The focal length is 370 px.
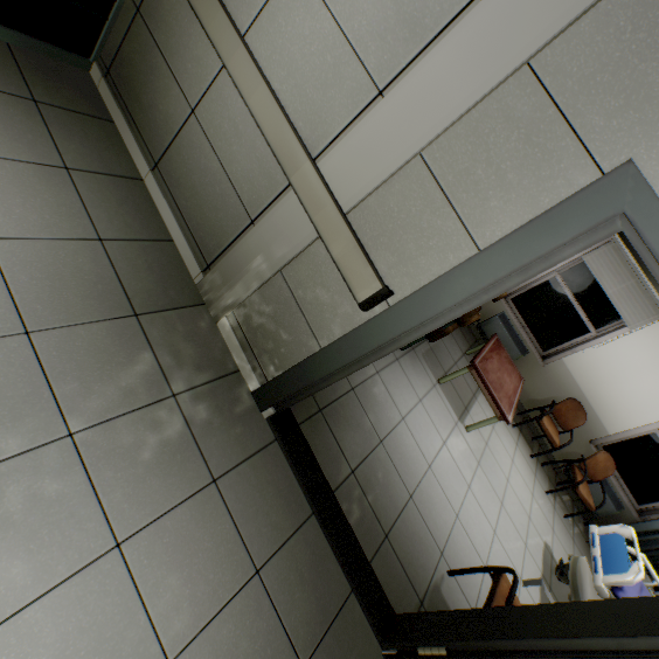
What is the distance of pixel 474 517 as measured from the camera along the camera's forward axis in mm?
3714

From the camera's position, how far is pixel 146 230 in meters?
2.44

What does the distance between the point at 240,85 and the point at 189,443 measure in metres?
1.93

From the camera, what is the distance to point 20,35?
7.63ft

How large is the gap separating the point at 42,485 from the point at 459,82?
229cm

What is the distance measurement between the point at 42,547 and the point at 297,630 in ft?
4.17

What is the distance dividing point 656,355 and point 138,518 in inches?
256

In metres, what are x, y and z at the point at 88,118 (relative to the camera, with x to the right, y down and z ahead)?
(-1.62, -1.42, 2.51)

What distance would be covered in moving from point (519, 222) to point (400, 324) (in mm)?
669

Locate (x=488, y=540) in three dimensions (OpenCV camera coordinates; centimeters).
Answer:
(157, 206, 370)

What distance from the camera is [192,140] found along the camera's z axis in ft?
7.63

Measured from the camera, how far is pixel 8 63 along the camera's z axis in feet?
7.44

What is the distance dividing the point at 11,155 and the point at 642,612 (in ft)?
12.3

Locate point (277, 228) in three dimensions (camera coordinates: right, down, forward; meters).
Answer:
(-0.29, -0.57, 2.07)

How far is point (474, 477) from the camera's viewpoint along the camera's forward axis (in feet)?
13.4

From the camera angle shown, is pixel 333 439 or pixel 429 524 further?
pixel 429 524

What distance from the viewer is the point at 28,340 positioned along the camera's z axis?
5.58 feet

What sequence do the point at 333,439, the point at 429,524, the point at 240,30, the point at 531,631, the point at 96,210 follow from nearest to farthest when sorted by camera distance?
the point at 531,631 < the point at 240,30 < the point at 96,210 < the point at 333,439 < the point at 429,524

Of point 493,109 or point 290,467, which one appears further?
point 290,467

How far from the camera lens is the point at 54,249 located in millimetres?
1961

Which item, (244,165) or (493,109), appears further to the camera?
(244,165)

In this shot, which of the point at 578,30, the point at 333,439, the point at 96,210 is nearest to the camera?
the point at 578,30

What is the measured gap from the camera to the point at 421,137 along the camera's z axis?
1.57m
